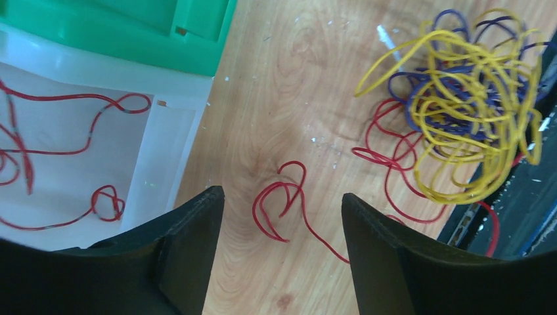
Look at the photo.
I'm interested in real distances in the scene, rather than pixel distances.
How far is it from the spot at column 227, row 230 over to the spot at column 311, row 85?
=> Around 0.115 metres.
Which of the spot at column 190, row 140 and the spot at column 310, row 154 is at the greater distance from the camera?
=> The spot at column 310, row 154.
Measure the spot at column 254, row 144 to the spot at column 310, row 154, straight line.
=> Around 0.038 metres.
Has the spot at column 227, row 230 got more than 0.082 metres of space between it and the camera? (Y/N)
=> Y.
Range to the spot at column 131, row 69?
=> Around 0.096 metres.
What depth does the camera see the spot at column 55, row 161 at?
=> Around 0.158 metres.
From this vantage point, how far off is the spot at column 254, row 144?
=> Around 0.181 metres.
What depth does the camera see the spot at column 311, row 85 at?
=> Around 0.173 metres.
